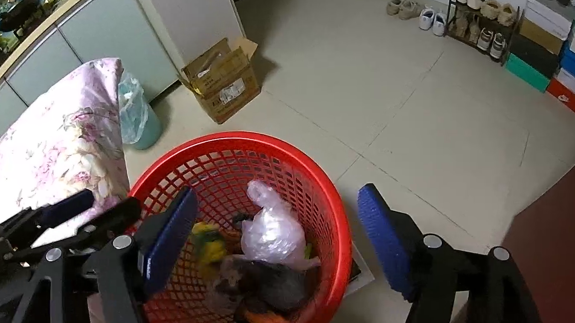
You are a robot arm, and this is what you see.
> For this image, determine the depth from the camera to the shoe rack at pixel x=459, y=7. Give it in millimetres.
1076
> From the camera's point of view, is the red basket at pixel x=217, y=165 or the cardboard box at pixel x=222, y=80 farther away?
cardboard box
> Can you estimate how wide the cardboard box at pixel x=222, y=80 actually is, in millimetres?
295
